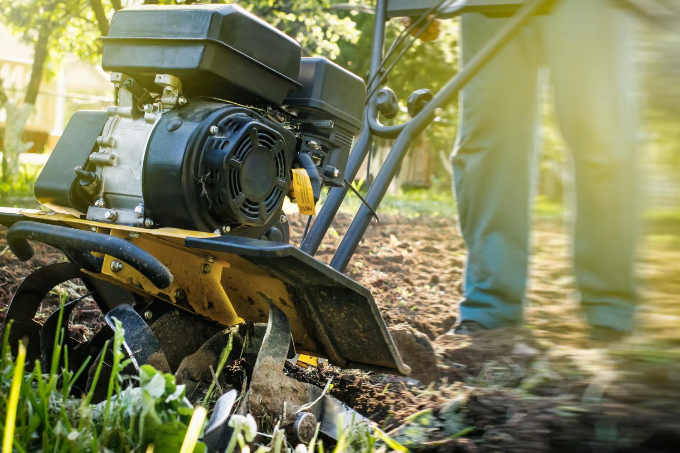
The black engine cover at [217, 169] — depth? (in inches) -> Approx. 52.8 in
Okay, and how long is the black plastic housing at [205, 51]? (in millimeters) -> Approx. 273 mm
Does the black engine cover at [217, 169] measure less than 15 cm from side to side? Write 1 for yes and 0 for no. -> 0
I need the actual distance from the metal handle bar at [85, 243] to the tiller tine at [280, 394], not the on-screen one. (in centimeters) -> Approx. 31.4 cm
